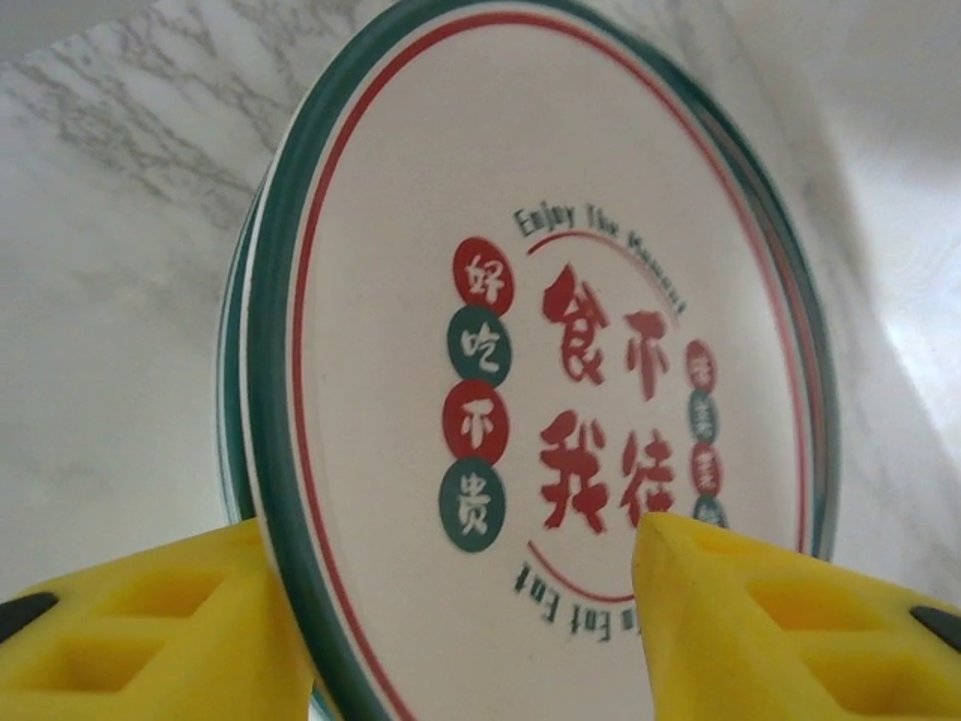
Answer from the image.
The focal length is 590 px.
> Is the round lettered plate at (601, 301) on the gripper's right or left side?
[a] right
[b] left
a
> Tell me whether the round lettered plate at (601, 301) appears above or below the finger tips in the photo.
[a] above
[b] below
a
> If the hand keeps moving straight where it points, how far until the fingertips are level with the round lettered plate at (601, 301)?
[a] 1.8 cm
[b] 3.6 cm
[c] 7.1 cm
c
